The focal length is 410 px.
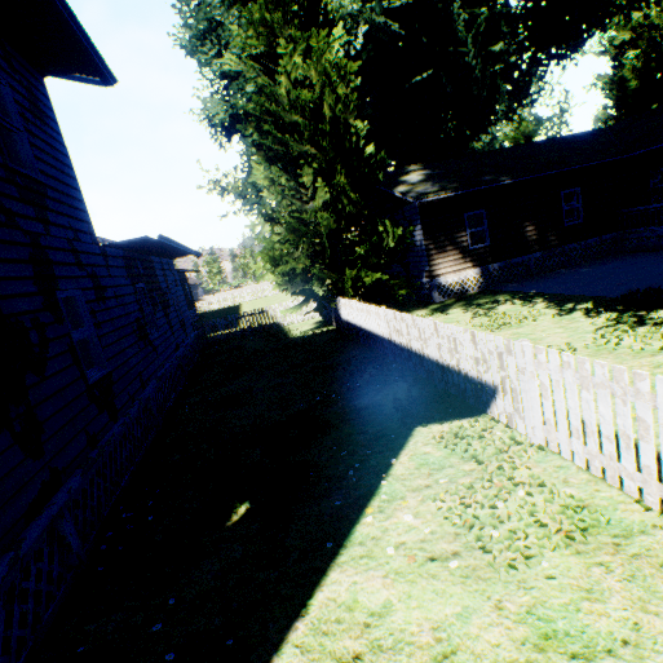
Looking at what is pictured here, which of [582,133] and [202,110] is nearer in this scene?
[582,133]

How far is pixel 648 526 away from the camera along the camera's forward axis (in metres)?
3.89

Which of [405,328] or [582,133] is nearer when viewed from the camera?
[405,328]

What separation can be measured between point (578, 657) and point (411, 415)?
15.1ft

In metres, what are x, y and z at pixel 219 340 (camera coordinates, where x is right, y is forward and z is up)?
(-5.77, 21.40, -0.49)

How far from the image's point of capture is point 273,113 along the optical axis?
14.9m

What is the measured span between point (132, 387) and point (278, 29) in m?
13.1

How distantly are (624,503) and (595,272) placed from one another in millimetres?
15654

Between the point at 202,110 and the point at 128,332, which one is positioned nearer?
the point at 128,332

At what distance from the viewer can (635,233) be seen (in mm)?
19262

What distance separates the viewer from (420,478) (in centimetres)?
554

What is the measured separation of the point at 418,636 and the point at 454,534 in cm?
124

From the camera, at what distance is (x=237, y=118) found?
50.0 m

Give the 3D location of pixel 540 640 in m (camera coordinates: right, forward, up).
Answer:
(1.60, 3.09, -2.36)

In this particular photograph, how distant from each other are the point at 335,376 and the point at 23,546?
766 centimetres

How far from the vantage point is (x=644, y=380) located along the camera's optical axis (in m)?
3.73

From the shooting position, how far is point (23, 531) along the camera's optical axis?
4383 mm

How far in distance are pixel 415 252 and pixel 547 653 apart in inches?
690

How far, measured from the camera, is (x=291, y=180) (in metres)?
16.0

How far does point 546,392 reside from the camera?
515 centimetres

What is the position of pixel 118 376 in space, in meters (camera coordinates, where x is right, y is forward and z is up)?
(-4.25, 8.32, -0.91)

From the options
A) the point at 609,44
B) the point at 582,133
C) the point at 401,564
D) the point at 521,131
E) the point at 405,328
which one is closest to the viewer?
the point at 401,564

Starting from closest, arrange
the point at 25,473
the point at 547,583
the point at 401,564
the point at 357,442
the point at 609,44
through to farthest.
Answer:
1. the point at 547,583
2. the point at 401,564
3. the point at 25,473
4. the point at 357,442
5. the point at 609,44
